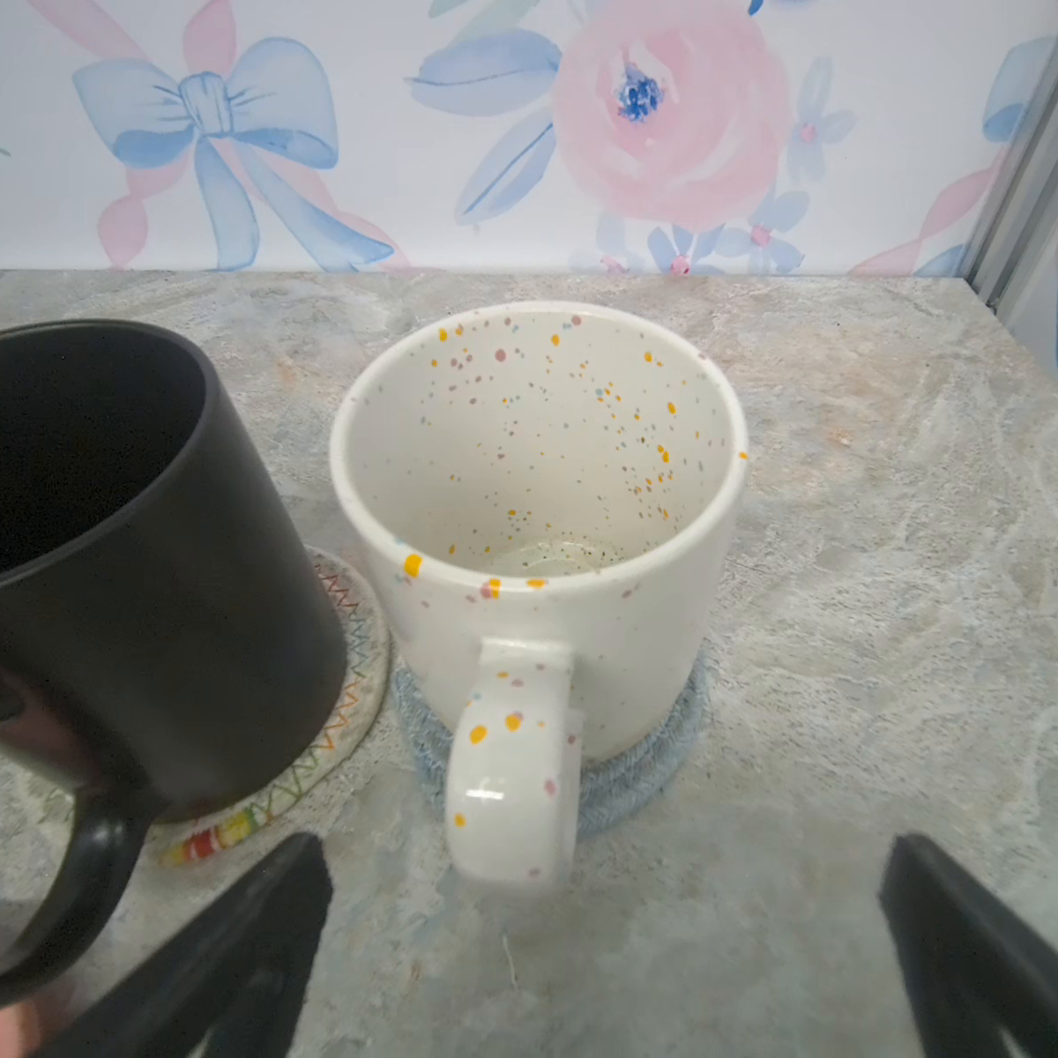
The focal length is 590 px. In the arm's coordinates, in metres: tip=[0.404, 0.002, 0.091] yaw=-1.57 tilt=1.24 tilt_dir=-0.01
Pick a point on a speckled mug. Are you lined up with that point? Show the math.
Speckled mug: at (537, 446)
Where the gripper would land if it went straight down: (607, 976)
Gap right in the picture: about -0.025 m
Gap up in the picture: about 0.115 m
Picture right, in the arm's axes = (cos(yaw), sin(yaw)) = (cos(-1.57), sin(-1.57)) = (0.001, -1.000)
Picture up, in the arm's axes = (-sin(yaw), cos(yaw)) = (1.000, 0.001)
Move = gap right * picture right + gap up * picture up = -0.025 * (0.001, -1.000) + 0.115 * (1.000, 0.001) = (0.115, 0.025) m
New position = tip + move = (0.404, 0.002) + (0.115, 0.025) = (0.519, 0.027) m
Distance to move = sqrt(0.115^2 + 0.025^2) = 0.118 m
Lined up (within 0.02 m)? 0.118 >= 0.02, so no
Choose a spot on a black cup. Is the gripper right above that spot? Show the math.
Black cup: at (61, 578)
Where the gripper would land if it went straight down: (607, 976)
Gap right in the picture: about -0.099 m
Gap up in the picture: about 0.036 m
Picture right, in the arm's axes = (cos(yaw), sin(yaw)) = (cos(-1.57), sin(-1.57)) = (0.001, -1.000)
Picture up, in the arm's axes = (-sin(yaw), cos(yaw)) = (1.000, 0.001)
Move = gap right * picture right + gap up * picture up = -0.099 * (0.001, -1.000) + 0.036 * (1.000, 0.001) = (0.036, 0.099) m
New position = tip + move = (0.404, 0.002) + (0.036, 0.099) = (0.440, 0.101) m
Distance to move = sqrt(0.036^2 + 0.099^2) = 0.105 m
Lined up (within 0.02 m)? 0.105 >= 0.02, so no
